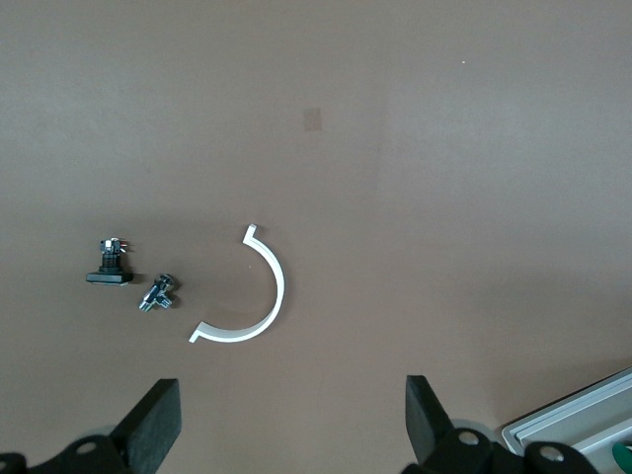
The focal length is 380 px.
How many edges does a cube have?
Twelve edges
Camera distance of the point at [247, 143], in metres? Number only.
0.521
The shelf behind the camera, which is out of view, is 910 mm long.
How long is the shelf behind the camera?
The shelf behind the camera is 910 mm long.
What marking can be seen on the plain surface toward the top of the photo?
There is a faint, slightly darker square patch on it.
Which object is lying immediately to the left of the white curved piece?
A small metallic fitting
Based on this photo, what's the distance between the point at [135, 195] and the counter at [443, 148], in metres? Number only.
0.432
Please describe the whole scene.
A plain beige-grey surface holds a few small parts on the left, including a white C-shaped piece and two dark and metallic fittings. Black gripper fingers reach in from the bottom edge. Part of a pale tray-like object with something green in it shows at the lower right.
